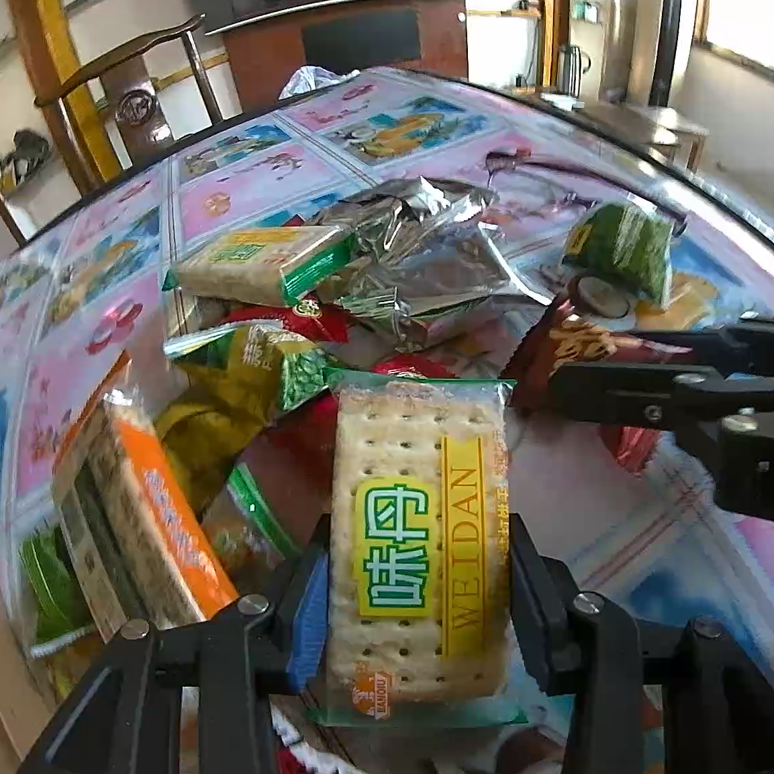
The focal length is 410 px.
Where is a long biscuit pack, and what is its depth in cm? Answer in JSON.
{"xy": [417, 650], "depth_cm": 8.9}
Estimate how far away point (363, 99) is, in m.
0.382
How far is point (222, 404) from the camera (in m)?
0.139
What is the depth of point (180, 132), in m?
1.020
